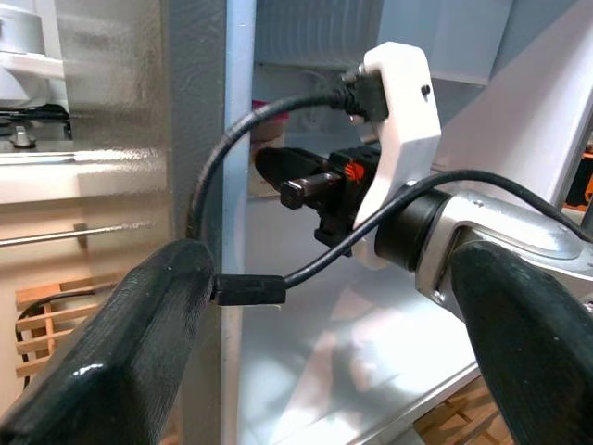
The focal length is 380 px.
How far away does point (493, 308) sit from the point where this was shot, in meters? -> 0.080 m.
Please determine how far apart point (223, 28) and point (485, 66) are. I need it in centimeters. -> Approximately 35.6 cm.
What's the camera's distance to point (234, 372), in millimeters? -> 197 mm from the camera.
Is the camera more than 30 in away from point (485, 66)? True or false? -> False.
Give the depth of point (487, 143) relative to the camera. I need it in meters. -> That's 0.421 m.
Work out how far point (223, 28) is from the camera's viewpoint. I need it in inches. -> The camera is 5.2 in from point (223, 28).
